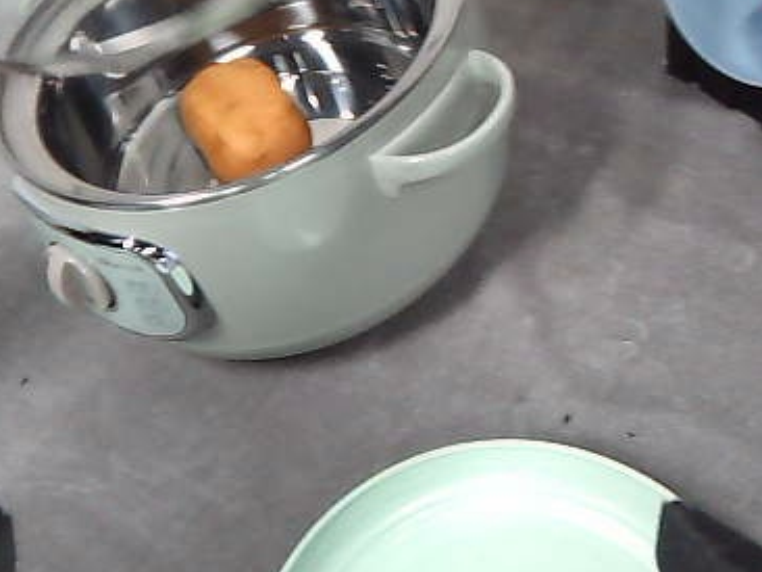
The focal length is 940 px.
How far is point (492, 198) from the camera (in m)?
0.456
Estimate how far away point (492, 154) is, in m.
0.417
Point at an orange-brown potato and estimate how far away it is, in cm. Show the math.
Location: (238, 113)
Endpoints: (198, 144), (283, 92)
Size in the image = sqrt((283 - 198)^2 + (144 - 92)^2) = 100 px
True size: about 5.2 cm
Distance from the camera = focal length * true size / size in the image = 940 * 5.2 / 100 = 48.9 cm
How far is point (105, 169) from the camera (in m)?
0.516
